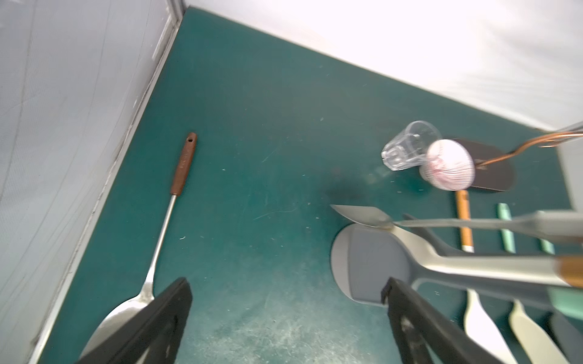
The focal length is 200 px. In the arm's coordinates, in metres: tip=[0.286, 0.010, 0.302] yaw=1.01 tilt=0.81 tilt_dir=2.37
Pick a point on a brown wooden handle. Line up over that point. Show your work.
Brown wooden handle: pixel (185, 161)
Where the gripper would land: (253, 258)
Gap right in the picture ≈ -0.132 m
Gap up in the picture ≈ 0.158 m
Picture right, in the arm's axes = (cos(yaw), sin(yaw)) = (cos(1.01), sin(1.01)) = (0.532, 0.847)
Picture up, in the arm's axes = (-sin(yaw), cos(yaw)) = (-0.847, 0.532)
Move = gap right × picture right + gap up × picture up = -0.132 × (0.532, 0.847) + 0.158 × (-0.847, 0.532) = (-0.204, -0.028) m
Target = tip + move = (0.286, 0.010) + (-0.204, -0.028) = (0.082, -0.018) m
Length of the move = √((-0.204)² + (-0.028)²) = 0.206 m
Lined up to begin with (within 0.02 m)? 0.206 ≥ 0.02, so no
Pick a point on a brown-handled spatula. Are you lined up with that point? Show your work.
Brown-handled spatula: pixel (130, 307)
Where the gripper would land: (253, 258)
Gap right in the picture ≈ -0.182 m
Gap up in the picture ≈ -0.064 m
Picture right, in the arm's axes = (cos(yaw), sin(yaw)) = (cos(1.01), sin(1.01)) = (0.532, 0.847)
Picture up, in the arm's axes = (-sin(yaw), cos(yaw)) = (-0.847, 0.532)
Move = gap right × picture right + gap up × picture up = -0.182 × (0.532, 0.847) + (-0.064) × (-0.847, 0.532) = (-0.043, -0.188) m
Target = tip + move = (0.286, 0.010) + (-0.043, -0.188) = (0.243, -0.178) m
Length of the move = √((-0.043)² + (-0.188)²) = 0.193 m
Lined up (within 0.02 m)? 0.193 ≥ 0.02, so no
